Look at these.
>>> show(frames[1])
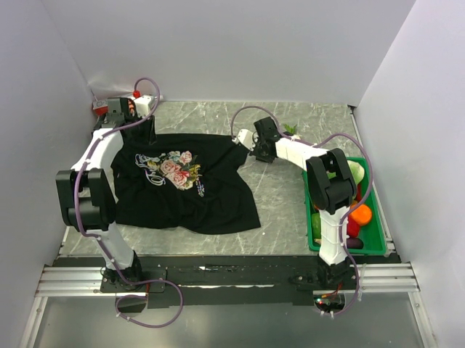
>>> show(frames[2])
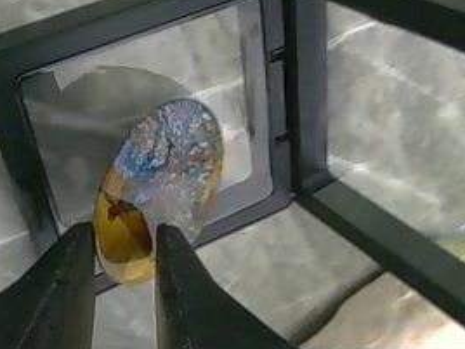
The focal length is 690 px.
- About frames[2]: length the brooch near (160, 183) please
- About 4.6 cm.
